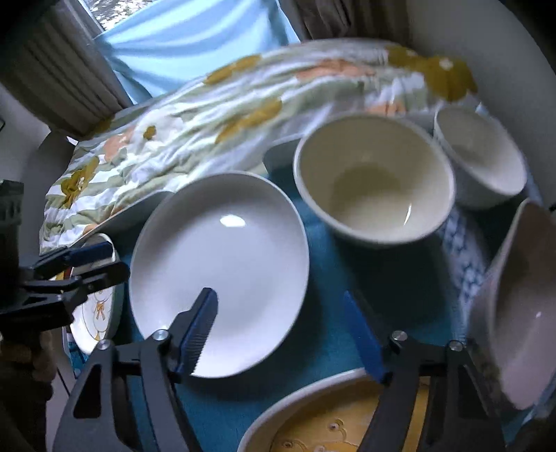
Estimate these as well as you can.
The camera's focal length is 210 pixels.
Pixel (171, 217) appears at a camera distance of 20.1 centimetres.
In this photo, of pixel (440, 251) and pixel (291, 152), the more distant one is pixel (291, 152).
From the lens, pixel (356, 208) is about 16.9 centimetres away.
